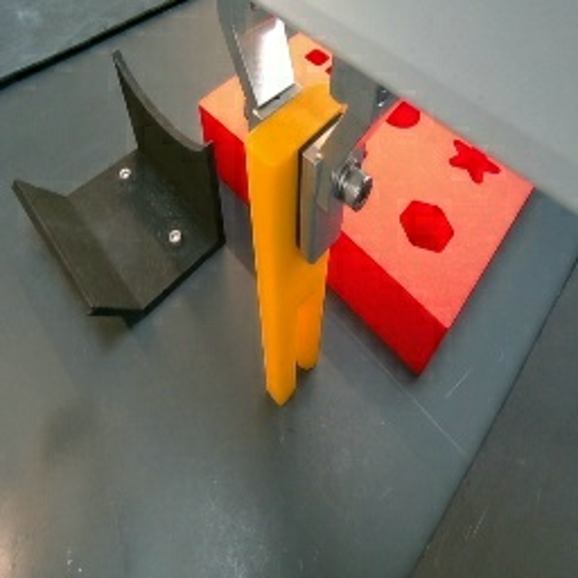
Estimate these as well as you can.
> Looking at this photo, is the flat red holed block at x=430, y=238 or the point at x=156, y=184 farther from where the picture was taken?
the point at x=156, y=184
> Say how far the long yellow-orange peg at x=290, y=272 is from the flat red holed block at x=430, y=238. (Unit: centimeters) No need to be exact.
14 centimeters
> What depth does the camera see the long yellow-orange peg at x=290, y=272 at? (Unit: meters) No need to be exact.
0.16 meters
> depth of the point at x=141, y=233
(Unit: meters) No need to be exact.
0.28 meters
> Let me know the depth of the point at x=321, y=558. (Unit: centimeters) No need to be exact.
19 centimeters
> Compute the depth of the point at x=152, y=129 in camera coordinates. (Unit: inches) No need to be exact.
11 inches
